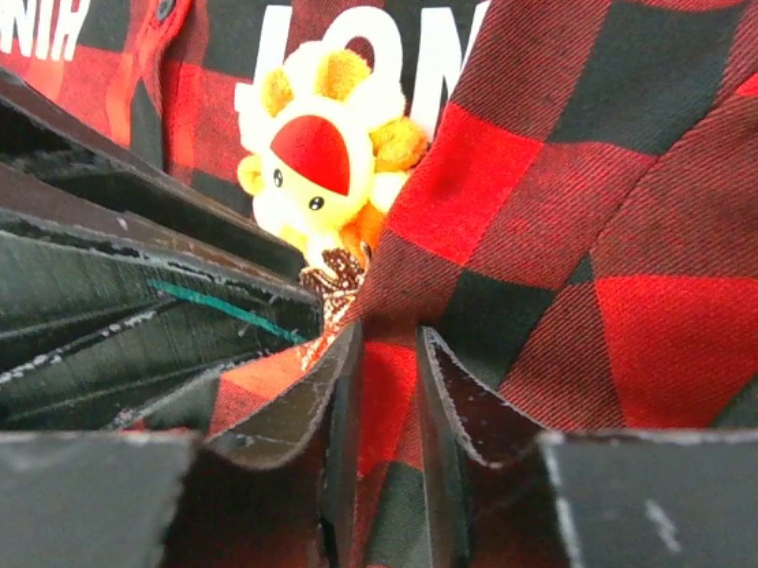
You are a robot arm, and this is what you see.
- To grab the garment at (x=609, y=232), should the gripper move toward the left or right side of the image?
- Right.
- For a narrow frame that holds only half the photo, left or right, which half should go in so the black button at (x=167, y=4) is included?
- Left.
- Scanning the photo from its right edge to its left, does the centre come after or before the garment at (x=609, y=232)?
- After.
